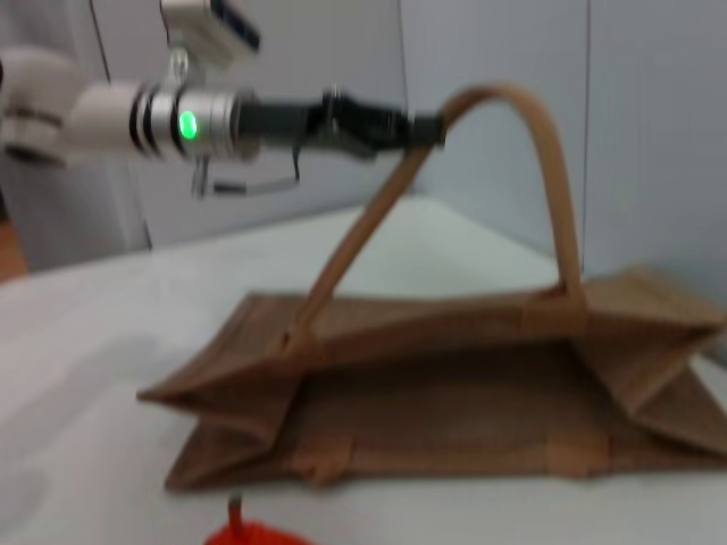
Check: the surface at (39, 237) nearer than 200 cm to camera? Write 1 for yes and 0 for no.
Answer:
1
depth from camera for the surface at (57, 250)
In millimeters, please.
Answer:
1152 mm
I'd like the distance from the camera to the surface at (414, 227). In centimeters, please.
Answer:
89.6 cm
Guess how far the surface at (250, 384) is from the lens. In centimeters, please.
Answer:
48.4 cm
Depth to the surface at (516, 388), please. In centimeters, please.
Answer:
51.0 cm
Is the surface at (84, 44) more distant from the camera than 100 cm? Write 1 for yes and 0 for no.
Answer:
0
